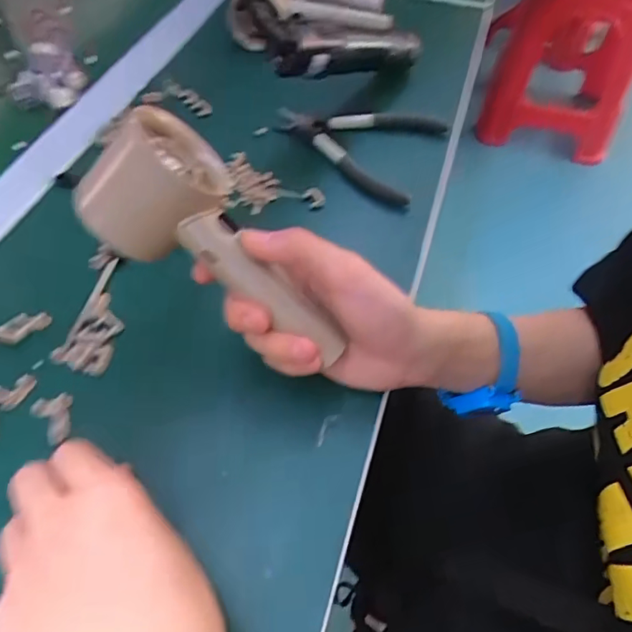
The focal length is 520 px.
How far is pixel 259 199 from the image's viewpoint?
41.0cm

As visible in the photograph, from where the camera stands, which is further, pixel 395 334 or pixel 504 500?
pixel 504 500

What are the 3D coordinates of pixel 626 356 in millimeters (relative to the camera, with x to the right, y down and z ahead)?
(171, 22, 287)

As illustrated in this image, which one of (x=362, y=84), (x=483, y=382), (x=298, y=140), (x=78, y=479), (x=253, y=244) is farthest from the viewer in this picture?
(x=362, y=84)

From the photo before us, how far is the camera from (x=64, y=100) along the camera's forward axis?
0.47 meters

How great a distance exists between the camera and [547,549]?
465 millimetres

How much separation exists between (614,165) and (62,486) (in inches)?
63.57

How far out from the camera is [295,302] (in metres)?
0.28

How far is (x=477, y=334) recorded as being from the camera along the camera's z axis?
315mm

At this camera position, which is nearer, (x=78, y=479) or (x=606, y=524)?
(x=78, y=479)

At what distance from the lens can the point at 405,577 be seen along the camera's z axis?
1.518 ft

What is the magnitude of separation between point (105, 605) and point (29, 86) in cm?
46.7

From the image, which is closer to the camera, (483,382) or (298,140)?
(483,382)

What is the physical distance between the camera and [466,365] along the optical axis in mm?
317

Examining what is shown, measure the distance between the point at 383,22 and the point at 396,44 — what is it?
7.4 cm

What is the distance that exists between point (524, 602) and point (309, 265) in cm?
27.2

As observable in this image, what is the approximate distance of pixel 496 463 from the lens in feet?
1.59

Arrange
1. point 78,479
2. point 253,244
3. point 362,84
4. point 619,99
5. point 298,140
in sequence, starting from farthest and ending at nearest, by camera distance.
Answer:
point 619,99 > point 362,84 > point 298,140 > point 253,244 > point 78,479

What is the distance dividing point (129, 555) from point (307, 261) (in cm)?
15.5

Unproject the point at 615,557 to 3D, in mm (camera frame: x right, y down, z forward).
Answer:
(159, 128, 275)

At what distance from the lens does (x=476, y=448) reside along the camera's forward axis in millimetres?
486

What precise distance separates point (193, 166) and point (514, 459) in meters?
0.39

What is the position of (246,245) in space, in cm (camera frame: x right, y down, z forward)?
(-3.5, -3.6, 26.7)
